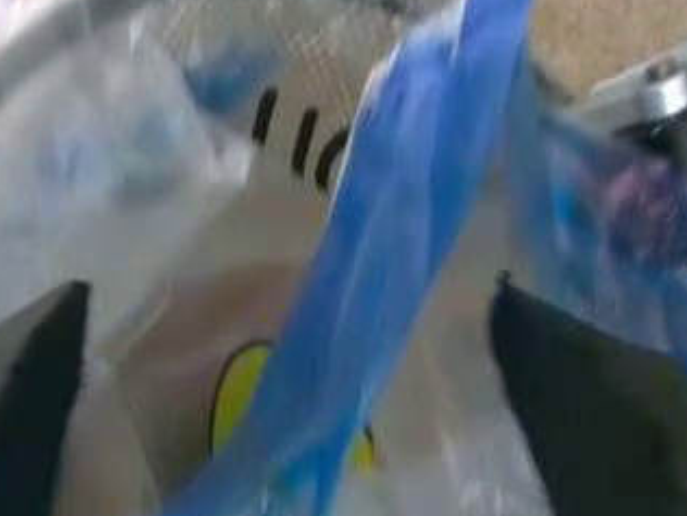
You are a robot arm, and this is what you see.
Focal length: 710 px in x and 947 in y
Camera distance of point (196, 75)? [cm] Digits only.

19

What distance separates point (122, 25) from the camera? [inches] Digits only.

7

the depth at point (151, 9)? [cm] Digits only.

18

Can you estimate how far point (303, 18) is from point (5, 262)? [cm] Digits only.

10

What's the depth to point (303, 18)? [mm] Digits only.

204

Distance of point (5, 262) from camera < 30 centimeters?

yes

